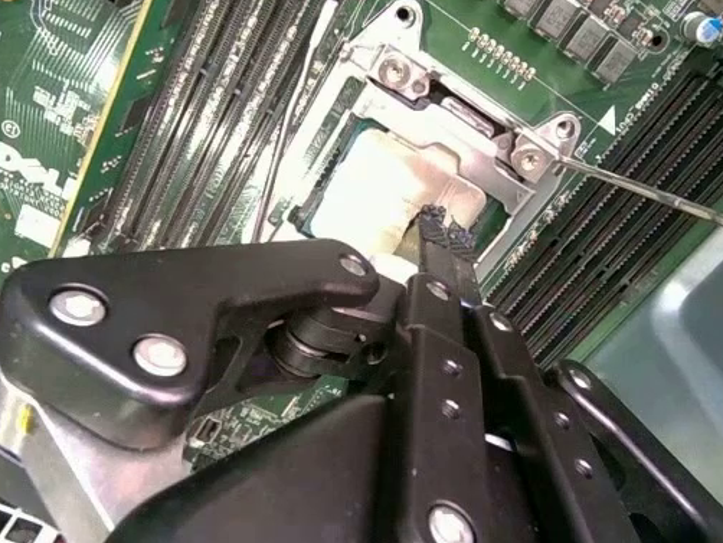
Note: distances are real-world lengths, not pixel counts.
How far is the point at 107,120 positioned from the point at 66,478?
9.8 centimetres

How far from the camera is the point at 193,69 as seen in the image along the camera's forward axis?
6.30 inches

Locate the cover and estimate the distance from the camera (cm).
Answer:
(399,72), 15.7 cm

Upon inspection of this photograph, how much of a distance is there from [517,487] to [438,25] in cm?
12.2

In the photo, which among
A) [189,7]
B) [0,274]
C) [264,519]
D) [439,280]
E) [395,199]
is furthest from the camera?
[0,274]

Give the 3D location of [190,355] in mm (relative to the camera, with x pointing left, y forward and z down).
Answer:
(22, 73, 11)

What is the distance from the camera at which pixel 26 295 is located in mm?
69

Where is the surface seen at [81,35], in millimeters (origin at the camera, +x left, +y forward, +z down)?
(76, 161, -64)

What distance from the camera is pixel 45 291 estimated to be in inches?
2.79

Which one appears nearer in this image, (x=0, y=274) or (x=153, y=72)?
(x=153, y=72)

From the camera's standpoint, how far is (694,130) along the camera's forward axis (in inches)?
6.33

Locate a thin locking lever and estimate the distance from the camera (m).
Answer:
(648,192), 0.126 m

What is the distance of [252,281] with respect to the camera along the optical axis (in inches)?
3.68

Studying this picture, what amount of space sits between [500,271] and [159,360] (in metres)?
0.137

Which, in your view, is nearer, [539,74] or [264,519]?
[264,519]

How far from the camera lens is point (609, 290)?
189mm

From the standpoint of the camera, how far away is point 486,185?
0.167 meters

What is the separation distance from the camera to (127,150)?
0.546 ft

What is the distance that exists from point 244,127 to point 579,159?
0.328 feet
